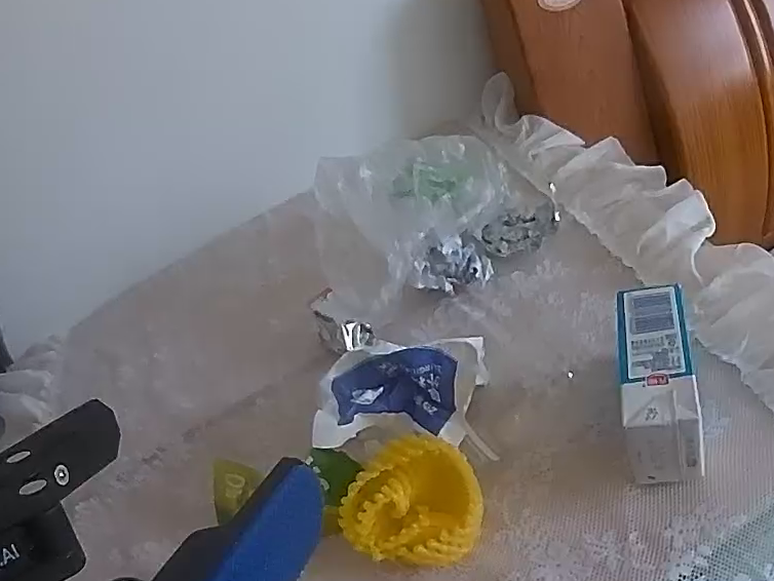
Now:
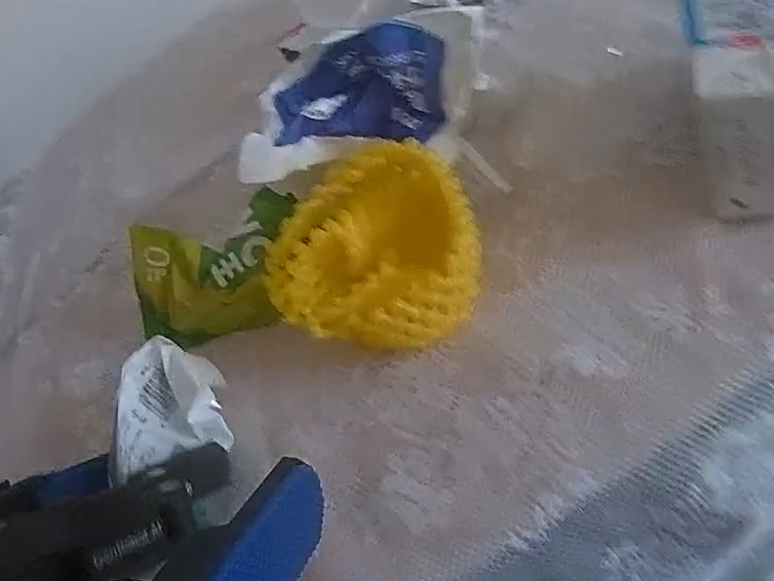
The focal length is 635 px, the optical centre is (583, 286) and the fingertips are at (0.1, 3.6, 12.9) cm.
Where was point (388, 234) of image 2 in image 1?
[423, 497]
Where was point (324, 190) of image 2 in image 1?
[381, 467]
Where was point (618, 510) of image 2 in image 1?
out of view
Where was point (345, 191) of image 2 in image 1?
[396, 469]
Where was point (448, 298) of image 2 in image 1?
[463, 539]
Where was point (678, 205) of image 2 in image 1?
[612, 474]
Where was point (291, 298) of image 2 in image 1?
[358, 534]
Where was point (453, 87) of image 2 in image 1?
[462, 392]
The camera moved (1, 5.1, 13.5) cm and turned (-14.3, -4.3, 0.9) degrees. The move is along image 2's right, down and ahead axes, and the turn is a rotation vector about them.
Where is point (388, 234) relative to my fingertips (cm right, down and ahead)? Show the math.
In image 1: (423, 497)
Lens distortion: too large to triangulate
Depth: about 22.0 cm
Right of the camera: about -7.0 cm
Down from the camera: about -1.8 cm
From the fingertips = (right, down, depth) - fingertips = (-7.0, -1.8, 22.0) - (0.1, 3.6, 12.9) = (-7.1, -5.4, 9.1) cm
Between the fingers? no
